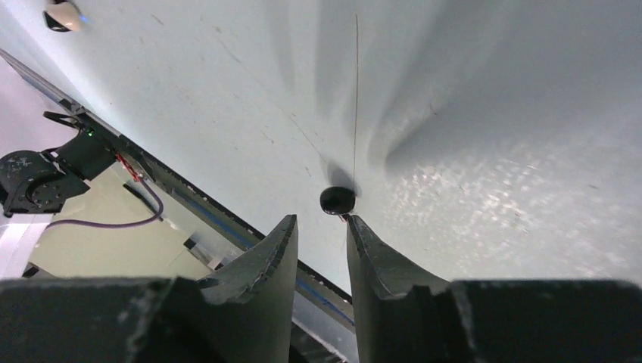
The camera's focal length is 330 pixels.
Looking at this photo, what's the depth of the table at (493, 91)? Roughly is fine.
9 cm
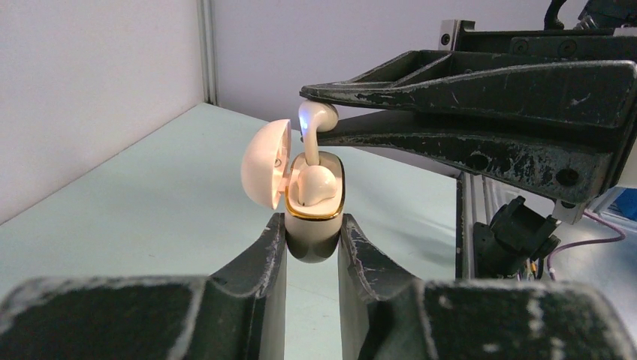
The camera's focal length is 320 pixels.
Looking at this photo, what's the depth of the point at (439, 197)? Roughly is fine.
71 cm
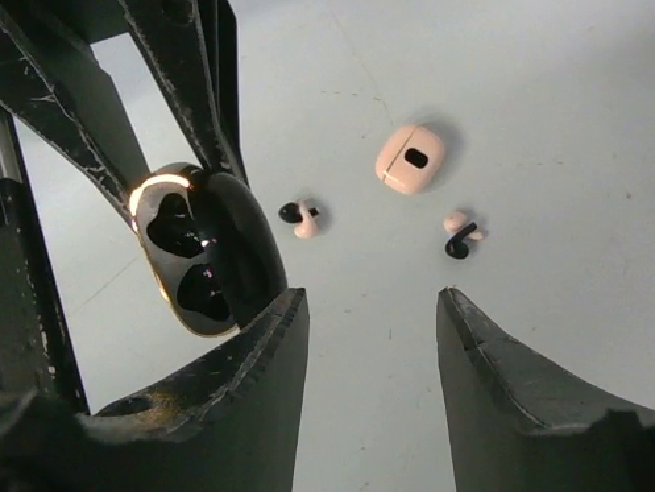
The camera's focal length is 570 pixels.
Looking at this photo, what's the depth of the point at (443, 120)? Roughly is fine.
46 cm
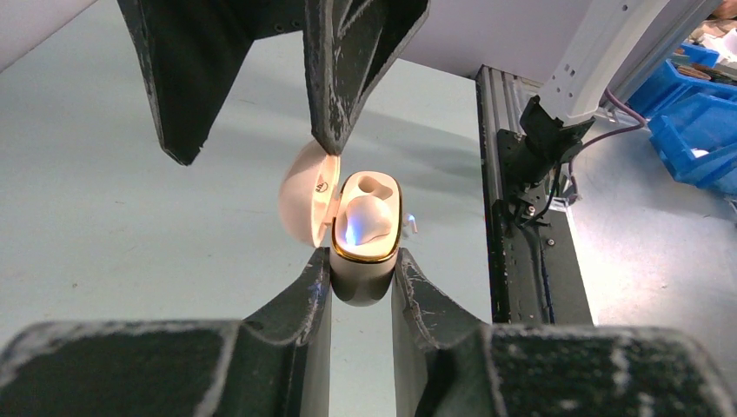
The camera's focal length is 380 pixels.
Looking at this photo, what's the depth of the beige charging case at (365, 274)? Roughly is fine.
12 cm
